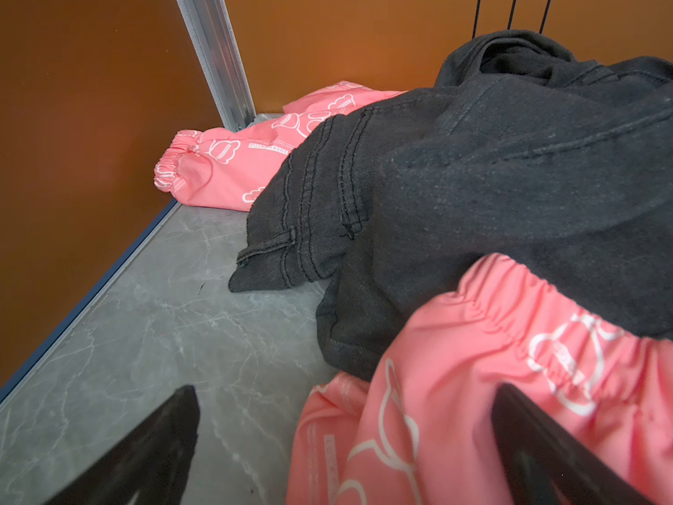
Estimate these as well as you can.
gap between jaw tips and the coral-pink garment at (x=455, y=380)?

around 3.4 cm

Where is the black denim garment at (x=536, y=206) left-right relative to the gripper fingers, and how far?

7.4 cm to the right

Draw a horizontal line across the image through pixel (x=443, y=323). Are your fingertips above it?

no

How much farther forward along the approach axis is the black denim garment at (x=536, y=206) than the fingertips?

around 4.7 cm

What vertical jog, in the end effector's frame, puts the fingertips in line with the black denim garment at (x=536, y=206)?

4.2 cm up

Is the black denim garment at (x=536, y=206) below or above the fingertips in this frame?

above

